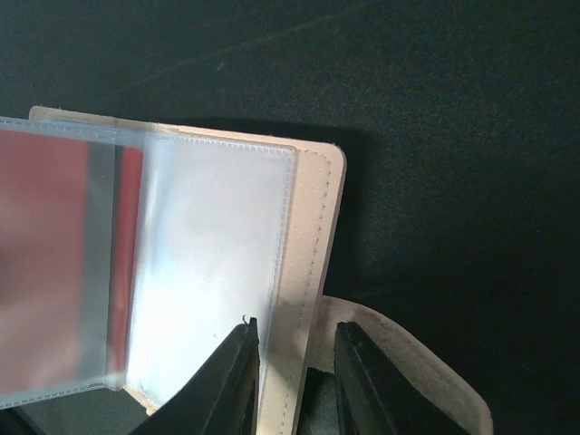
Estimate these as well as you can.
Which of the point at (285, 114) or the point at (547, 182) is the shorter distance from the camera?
The point at (547, 182) is the nearer one.
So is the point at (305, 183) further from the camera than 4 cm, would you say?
Yes
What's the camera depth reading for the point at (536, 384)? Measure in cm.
Maybe 7.7 cm.
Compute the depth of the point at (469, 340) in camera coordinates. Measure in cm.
Approximately 8.3 cm.
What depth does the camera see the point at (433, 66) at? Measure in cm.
The point at (433, 66) sits about 8.6 cm away.
